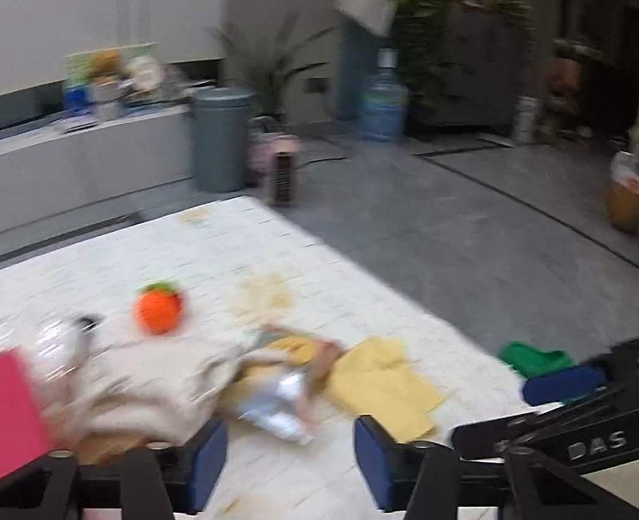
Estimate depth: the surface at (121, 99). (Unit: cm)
Approximately 159.4 cm.
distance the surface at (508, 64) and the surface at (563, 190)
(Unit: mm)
My estimate is 1178 mm.
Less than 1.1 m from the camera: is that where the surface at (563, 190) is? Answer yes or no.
No
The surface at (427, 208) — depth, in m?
I'd estimate 1.793 m.
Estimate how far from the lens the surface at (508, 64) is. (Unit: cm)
It's roughly 295.0 cm from the lens.
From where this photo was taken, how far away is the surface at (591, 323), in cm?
Its depth is about 123.0 cm.
